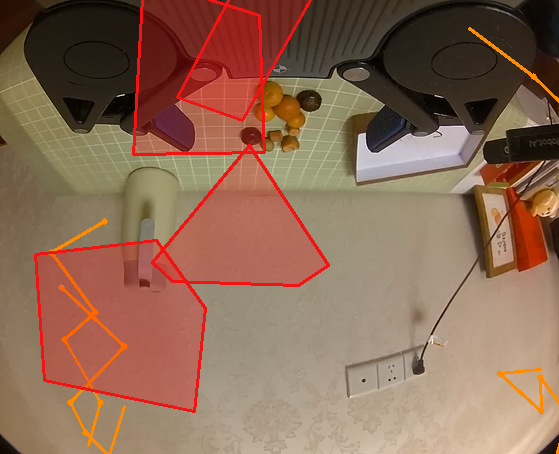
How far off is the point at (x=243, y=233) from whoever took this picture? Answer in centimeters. 67.5
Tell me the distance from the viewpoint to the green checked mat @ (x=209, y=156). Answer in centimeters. 54.8
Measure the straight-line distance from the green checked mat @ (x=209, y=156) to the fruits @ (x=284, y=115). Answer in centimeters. 21.6
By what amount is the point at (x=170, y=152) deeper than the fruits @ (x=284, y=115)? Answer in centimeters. 10.5
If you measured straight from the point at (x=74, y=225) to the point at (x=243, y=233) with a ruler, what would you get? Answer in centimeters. 51.5
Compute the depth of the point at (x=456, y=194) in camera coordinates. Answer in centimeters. 85.2
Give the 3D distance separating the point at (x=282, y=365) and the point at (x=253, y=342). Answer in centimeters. 9.2
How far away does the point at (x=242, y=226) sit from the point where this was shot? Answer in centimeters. 68.3
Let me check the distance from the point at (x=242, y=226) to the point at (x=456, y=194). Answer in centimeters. 81.2
